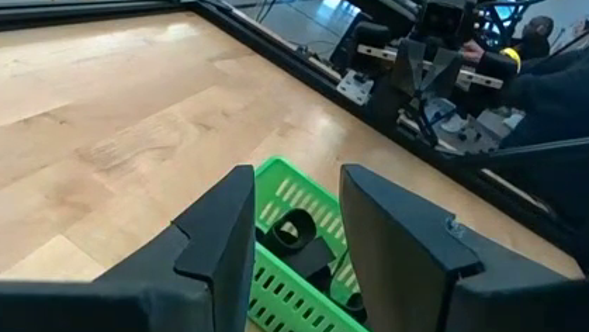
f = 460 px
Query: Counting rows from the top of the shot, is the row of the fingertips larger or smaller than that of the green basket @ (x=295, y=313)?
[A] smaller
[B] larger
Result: A
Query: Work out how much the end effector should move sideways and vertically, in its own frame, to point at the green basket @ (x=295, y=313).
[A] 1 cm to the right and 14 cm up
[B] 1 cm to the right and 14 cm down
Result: B
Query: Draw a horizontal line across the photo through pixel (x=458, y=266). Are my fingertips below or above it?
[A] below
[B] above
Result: B
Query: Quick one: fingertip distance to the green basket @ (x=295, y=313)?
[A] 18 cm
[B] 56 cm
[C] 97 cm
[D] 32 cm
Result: A
